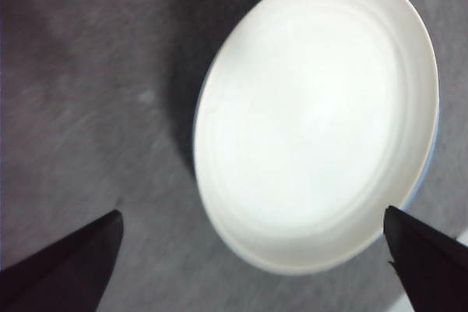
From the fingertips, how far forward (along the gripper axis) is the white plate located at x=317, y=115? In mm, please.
about 141 mm
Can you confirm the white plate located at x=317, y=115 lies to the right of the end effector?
yes
